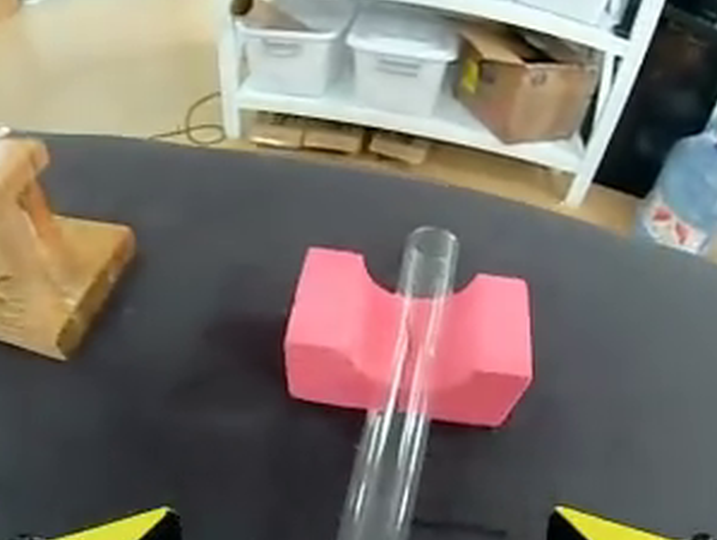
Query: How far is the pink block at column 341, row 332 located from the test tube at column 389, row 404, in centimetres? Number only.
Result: 3.1
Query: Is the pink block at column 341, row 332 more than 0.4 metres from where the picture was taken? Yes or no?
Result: no
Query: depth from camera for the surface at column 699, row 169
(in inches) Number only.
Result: 46.6
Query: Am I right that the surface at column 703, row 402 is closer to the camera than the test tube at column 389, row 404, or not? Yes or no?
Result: no
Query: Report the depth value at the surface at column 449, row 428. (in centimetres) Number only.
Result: 17.9
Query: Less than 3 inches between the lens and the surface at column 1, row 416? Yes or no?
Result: no
